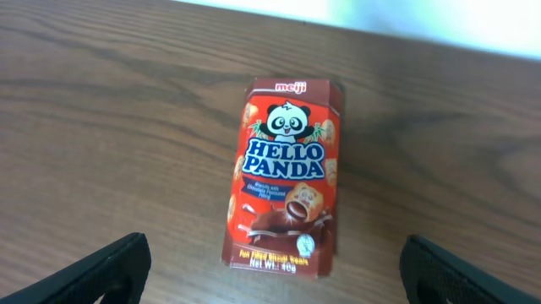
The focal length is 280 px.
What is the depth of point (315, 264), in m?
0.175
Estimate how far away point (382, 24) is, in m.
0.271
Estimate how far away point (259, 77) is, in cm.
26.5
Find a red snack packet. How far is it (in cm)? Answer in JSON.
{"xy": [281, 231], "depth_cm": 18.2}
